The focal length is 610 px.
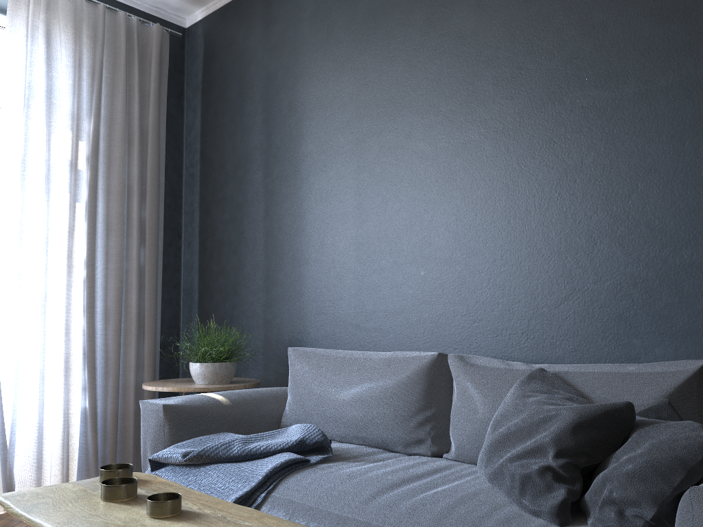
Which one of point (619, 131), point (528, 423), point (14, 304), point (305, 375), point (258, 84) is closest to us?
point (528, 423)

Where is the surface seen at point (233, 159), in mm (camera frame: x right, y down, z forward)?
(-726, -698, 3734)

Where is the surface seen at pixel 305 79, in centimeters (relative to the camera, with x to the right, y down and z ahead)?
(-25, -106, 332)

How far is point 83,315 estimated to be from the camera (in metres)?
3.38

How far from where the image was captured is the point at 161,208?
12.4 ft

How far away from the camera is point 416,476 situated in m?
1.93

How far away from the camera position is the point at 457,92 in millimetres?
2638

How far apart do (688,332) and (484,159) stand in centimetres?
102

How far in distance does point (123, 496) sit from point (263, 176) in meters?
2.51

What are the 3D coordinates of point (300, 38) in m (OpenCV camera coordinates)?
(-0.28, -1.30, 3.37)

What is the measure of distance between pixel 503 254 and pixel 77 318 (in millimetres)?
2298

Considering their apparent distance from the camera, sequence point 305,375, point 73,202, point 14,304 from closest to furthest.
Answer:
point 305,375
point 14,304
point 73,202

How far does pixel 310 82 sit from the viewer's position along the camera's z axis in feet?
10.8

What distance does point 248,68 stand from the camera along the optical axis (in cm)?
368

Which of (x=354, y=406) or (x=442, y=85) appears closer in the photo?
(x=354, y=406)

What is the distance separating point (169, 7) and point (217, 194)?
52.4 inches

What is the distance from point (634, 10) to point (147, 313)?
2.90 metres

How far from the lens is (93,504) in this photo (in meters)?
1.21

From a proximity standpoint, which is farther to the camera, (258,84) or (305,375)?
(258,84)

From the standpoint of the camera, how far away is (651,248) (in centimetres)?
206

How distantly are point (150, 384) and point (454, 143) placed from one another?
6.16 ft

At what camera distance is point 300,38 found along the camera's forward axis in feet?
11.1

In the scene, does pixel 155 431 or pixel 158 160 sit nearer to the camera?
pixel 155 431
